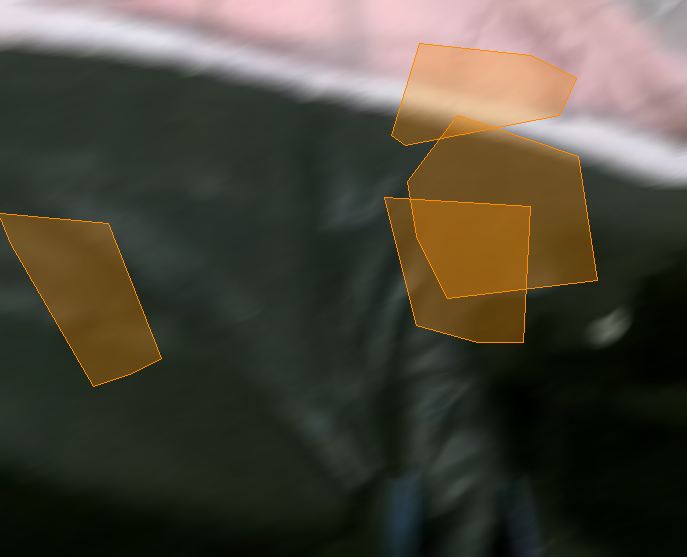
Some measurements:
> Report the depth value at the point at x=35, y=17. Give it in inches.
17.0 in
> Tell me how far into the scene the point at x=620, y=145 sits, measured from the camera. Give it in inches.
22.9 in
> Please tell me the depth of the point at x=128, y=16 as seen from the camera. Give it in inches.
18.6 in
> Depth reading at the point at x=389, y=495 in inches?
4.1 in
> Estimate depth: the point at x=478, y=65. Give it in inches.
20.9 in
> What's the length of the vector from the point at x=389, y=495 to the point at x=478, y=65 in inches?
19.4 in
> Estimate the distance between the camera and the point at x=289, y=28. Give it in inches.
19.0 in
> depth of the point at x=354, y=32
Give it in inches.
19.4 in
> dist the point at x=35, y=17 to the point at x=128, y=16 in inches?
3.1 in
